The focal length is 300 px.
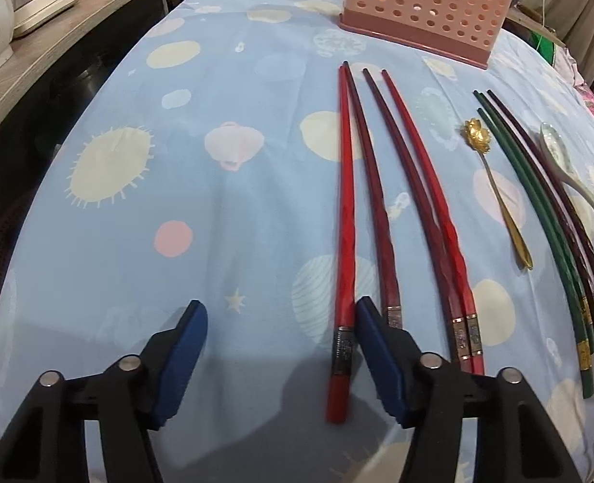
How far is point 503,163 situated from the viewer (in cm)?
17.6

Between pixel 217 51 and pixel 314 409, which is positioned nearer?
pixel 314 409

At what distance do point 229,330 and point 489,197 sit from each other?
6.65 inches

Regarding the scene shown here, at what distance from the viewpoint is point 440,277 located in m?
0.13

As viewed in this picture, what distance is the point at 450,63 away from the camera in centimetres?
24.1

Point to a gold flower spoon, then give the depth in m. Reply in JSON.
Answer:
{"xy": [497, 192], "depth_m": 0.163}

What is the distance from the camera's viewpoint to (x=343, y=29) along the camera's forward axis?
0.25m

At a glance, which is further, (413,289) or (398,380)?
(413,289)

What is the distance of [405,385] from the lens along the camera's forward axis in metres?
0.07

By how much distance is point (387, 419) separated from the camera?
103 millimetres

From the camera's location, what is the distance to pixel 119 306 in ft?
0.39

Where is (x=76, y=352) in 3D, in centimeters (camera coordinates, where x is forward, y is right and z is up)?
(10.5, -10.3, -5.5)

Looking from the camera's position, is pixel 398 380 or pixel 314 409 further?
pixel 314 409

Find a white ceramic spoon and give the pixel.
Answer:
[567,163]

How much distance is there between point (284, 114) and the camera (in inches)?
7.05

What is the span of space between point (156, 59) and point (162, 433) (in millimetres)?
285

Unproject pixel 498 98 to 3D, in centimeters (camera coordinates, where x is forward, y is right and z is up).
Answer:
(21.5, 19.9, 13.3)

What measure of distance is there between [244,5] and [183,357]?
1.260ft

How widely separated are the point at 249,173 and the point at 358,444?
0.14 m
